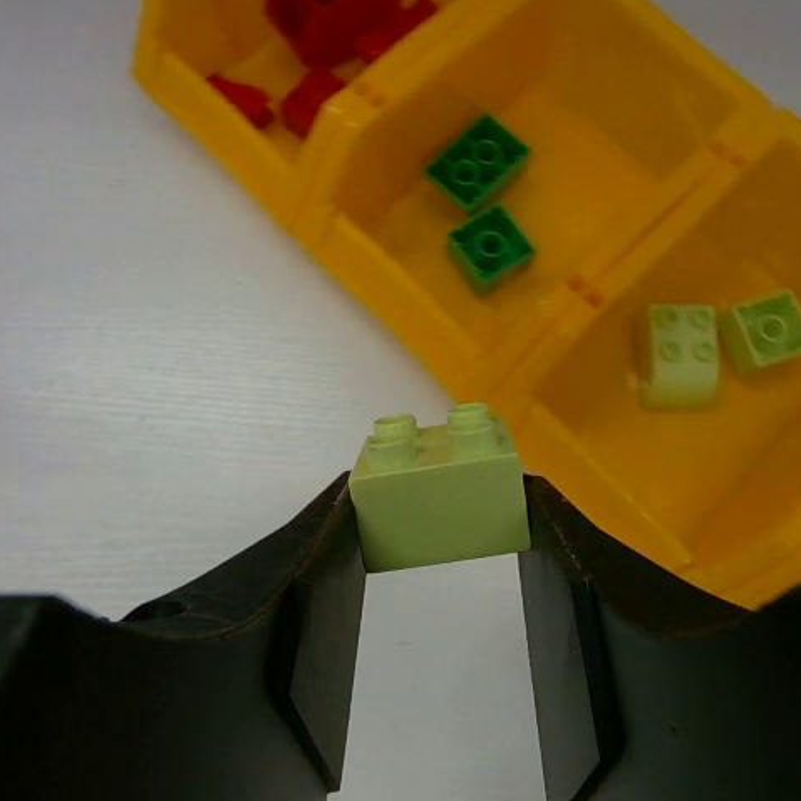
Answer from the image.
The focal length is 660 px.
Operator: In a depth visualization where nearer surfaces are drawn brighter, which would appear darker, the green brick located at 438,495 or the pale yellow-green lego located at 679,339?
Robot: the pale yellow-green lego
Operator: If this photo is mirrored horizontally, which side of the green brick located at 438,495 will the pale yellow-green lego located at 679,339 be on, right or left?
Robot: left
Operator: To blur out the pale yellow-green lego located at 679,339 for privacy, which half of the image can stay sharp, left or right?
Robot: left
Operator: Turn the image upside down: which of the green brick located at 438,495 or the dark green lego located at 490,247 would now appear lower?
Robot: the dark green lego
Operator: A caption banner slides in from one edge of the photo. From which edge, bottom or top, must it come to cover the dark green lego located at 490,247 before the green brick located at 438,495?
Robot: top
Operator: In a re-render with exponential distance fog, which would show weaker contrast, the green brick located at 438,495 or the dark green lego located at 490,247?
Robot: the dark green lego
